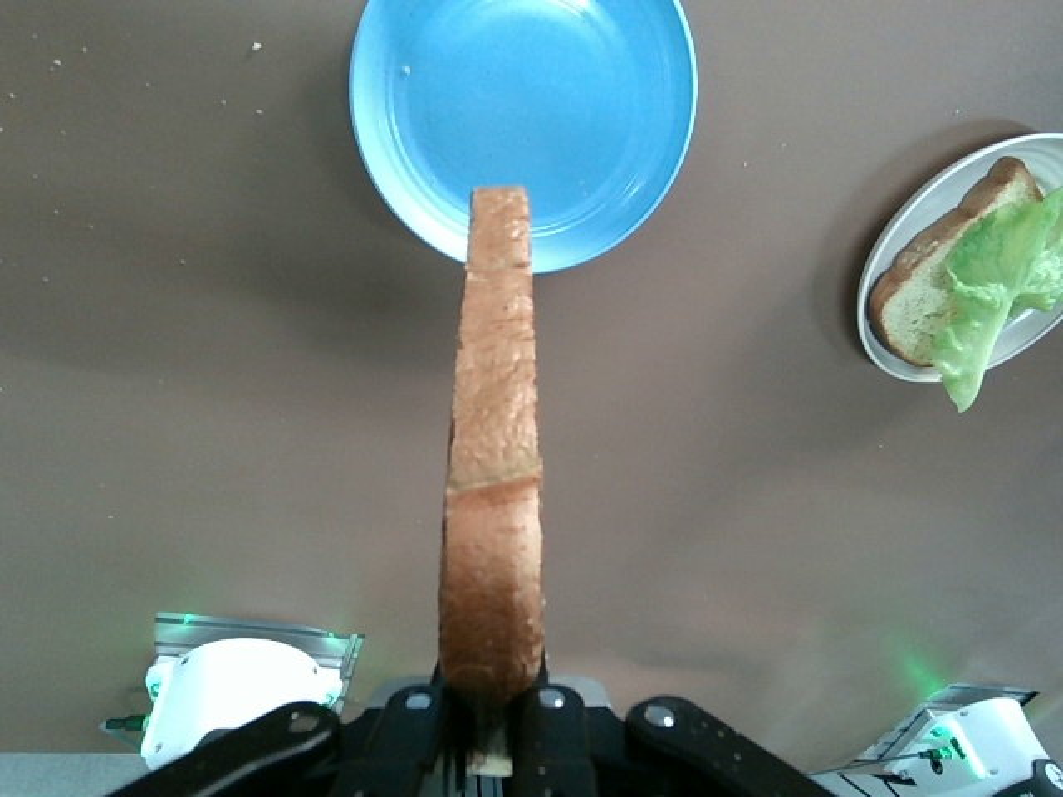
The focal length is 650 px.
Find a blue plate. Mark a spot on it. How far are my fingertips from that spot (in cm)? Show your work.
Where the fingertips would meet: at (496, 649), depth ≈ 16.4 cm
Blue plate: at (558, 98), depth ≈ 38.2 cm
Forward = object depth − fingertip depth = 38.2 − 16.4 = 21.8 cm
Right of the fingertips ≈ 2.3 cm
Down from the fingertips ≈ -24.5 cm
Total distance = √(forward² + right² + down²) = √(21.8² + 2.3² + (-24.5)²) = 32.9 cm
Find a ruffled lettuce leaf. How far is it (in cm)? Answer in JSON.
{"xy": [1005, 264], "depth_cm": 45.5}
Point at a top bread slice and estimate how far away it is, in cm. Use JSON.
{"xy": [909, 303], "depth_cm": 47.9}
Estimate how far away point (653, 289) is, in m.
0.472
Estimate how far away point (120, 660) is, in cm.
63.2
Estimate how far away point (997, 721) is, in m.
0.997
